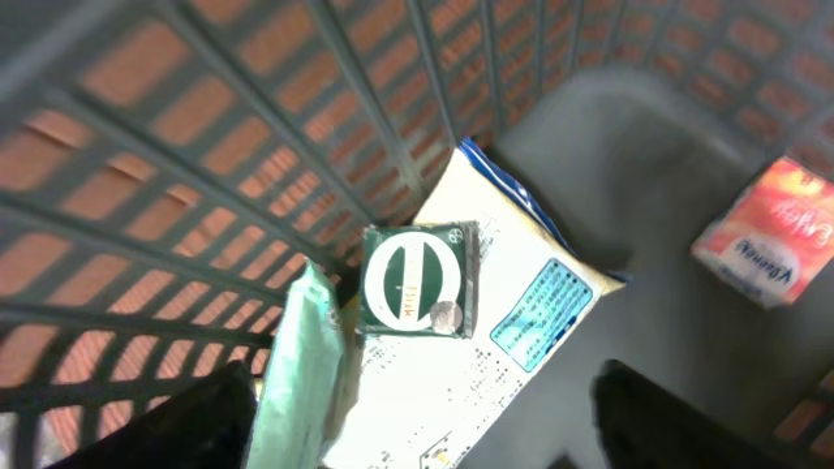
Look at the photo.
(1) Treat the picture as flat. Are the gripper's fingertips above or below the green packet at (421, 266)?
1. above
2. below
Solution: 2
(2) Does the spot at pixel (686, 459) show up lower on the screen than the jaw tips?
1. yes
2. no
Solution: 1
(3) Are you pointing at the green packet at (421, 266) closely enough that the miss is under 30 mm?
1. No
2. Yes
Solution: 1
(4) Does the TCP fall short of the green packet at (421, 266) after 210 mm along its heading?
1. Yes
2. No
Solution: 2
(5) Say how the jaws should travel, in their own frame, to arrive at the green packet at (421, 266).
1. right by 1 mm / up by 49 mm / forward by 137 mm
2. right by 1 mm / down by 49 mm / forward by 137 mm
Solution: 2
